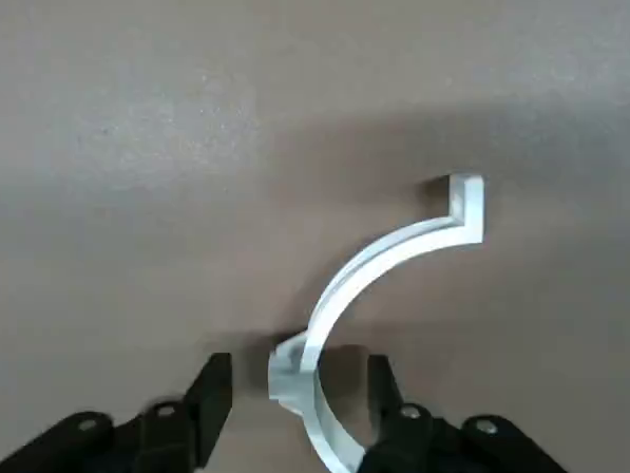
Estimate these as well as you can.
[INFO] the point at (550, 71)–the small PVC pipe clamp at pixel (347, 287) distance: 9.5 cm
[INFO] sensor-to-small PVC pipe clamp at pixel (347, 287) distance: 13.3 cm
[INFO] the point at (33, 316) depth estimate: 16.2 cm
